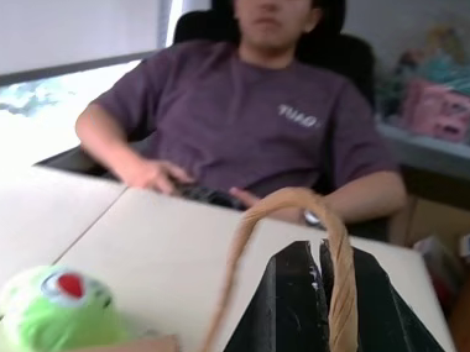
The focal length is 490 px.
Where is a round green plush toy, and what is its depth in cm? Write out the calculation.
Position in the image: (58, 309)
Edge pixels: (3, 317), (111, 299)
Apparent size = √((111 − 3)² + (317 − 299)²) = 109 px
True size ≈ 7.5 cm
Distance = focal length × true size ÷ apparent size = 490 × 7.5 ÷ 109 = 33.7 cm
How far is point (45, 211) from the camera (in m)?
0.565
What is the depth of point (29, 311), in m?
0.337
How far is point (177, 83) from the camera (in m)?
1.046
